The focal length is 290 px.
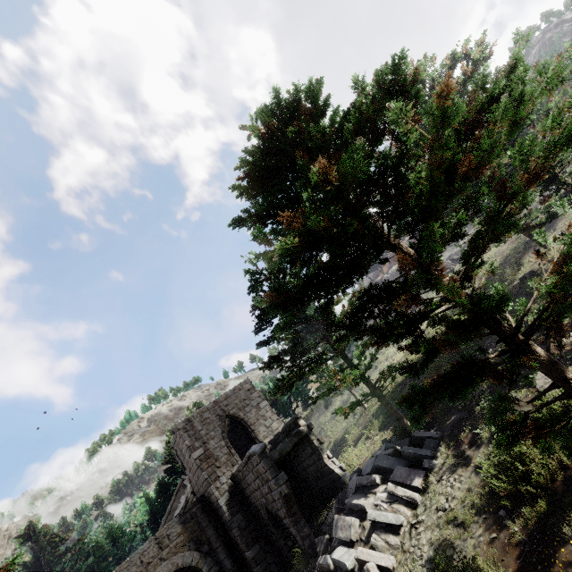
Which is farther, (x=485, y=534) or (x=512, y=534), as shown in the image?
(x=485, y=534)

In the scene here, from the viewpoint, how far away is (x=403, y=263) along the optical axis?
304 centimetres

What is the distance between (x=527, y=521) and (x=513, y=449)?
4.05 feet

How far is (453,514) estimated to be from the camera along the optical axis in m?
7.07

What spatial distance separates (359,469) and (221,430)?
9800 mm

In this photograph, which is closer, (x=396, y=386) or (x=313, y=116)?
(x=313, y=116)

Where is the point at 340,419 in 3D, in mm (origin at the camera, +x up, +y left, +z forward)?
(-13205, -5432, 28266)

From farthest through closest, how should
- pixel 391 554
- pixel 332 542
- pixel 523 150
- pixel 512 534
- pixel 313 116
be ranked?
1. pixel 332 542
2. pixel 391 554
3. pixel 512 534
4. pixel 313 116
5. pixel 523 150

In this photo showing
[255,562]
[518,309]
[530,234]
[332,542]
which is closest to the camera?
[518,309]

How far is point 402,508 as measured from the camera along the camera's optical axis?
28.9 feet

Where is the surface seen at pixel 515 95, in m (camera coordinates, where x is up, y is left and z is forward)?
(2.09, -2.51, 3.14)

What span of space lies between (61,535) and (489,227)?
51153 millimetres

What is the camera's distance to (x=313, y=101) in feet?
14.3

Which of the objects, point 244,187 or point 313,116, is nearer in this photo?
point 313,116

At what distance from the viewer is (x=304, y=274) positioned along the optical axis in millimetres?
5098

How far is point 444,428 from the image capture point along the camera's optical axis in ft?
34.6

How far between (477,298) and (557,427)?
1.95m

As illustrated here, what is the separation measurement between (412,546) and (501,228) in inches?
333

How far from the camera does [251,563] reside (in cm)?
1545

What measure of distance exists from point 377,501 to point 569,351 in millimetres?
7557

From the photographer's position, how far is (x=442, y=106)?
9.87 ft

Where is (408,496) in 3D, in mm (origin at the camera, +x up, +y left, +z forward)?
(-6508, -3800, 8844)

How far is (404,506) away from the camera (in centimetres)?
885
